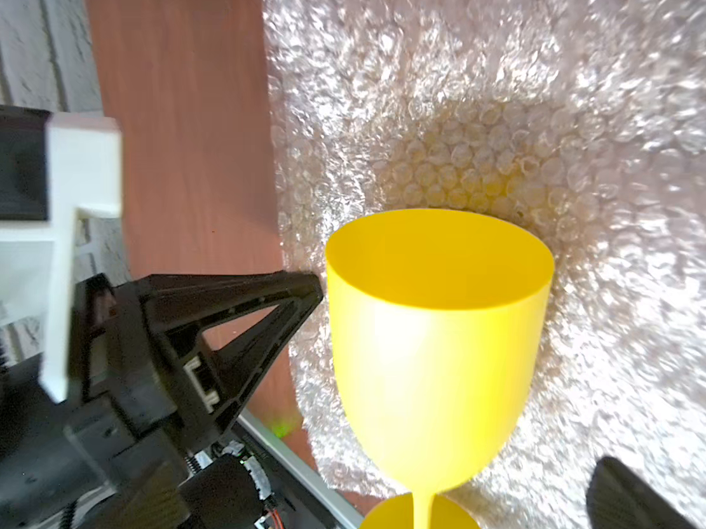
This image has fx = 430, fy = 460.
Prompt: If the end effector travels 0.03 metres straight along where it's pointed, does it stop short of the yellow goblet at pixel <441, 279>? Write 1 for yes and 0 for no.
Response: 1

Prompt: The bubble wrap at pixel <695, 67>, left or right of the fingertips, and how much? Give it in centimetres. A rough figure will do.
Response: Right 9 centimetres

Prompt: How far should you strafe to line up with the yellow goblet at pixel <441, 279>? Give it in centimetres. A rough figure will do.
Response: Right 1 centimetre

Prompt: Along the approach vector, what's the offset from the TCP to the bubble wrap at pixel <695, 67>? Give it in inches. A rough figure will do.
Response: 3 inches

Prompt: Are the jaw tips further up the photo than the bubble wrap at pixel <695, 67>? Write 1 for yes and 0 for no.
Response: 0

